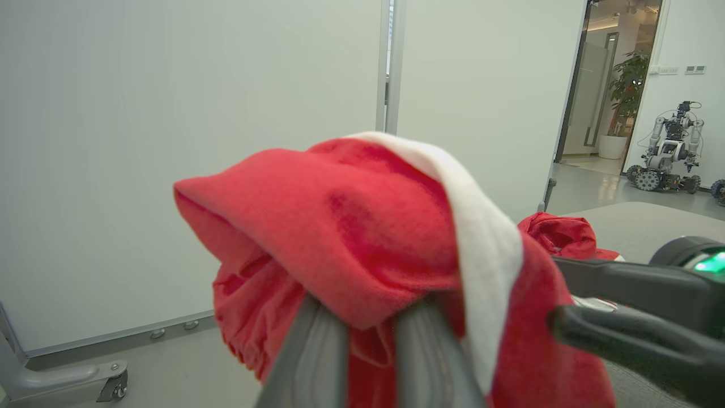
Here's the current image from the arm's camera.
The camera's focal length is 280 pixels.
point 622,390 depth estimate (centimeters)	35.0
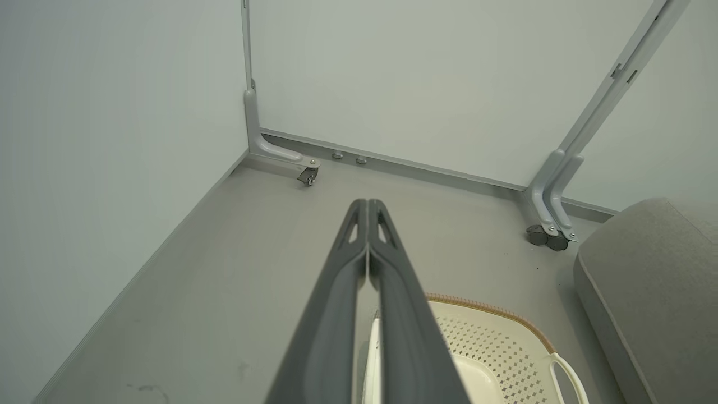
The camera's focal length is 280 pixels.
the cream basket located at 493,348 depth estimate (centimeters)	49.7
